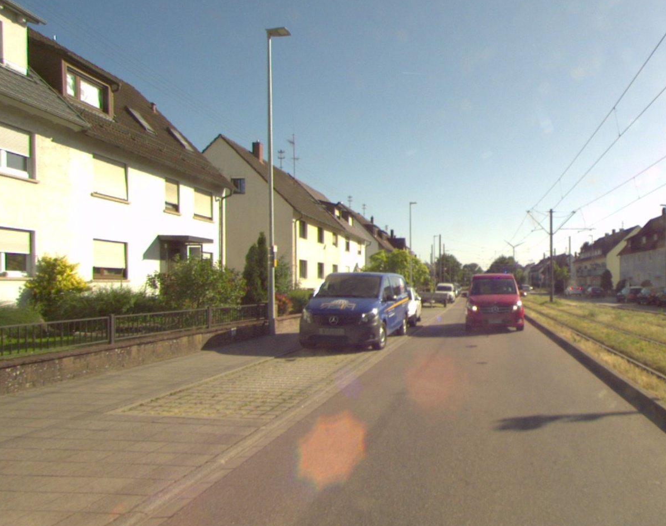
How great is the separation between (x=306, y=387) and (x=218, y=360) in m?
3.49

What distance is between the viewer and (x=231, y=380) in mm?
9419

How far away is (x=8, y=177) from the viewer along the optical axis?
637 inches

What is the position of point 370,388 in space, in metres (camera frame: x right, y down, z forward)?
(0.70, 2.06, 8.38)

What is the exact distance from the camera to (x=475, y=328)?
1530cm

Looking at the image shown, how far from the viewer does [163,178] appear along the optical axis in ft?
72.4

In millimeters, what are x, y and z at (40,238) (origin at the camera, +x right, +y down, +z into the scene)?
(-7445, -580, 16864)

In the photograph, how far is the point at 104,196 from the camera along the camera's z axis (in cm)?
1924

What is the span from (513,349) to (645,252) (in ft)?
197

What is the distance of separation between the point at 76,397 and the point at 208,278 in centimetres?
592

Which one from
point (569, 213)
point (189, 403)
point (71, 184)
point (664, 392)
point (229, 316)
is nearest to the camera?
point (664, 392)

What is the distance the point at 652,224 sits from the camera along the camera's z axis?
66124 millimetres

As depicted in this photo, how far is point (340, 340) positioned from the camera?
11.6 metres

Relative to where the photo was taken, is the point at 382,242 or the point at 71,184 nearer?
the point at 71,184

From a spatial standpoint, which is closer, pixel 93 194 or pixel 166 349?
pixel 166 349

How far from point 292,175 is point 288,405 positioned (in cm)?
4137

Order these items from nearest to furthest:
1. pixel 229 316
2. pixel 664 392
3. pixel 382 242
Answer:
pixel 664 392, pixel 229 316, pixel 382 242

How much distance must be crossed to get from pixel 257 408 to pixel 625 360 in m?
7.37

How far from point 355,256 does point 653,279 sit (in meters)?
38.3

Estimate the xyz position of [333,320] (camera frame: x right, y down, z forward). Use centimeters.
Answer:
(15, 128, 1163)

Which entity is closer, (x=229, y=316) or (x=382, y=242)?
(x=229, y=316)

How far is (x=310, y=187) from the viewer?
51513 millimetres

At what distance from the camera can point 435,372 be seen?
30.4 feet
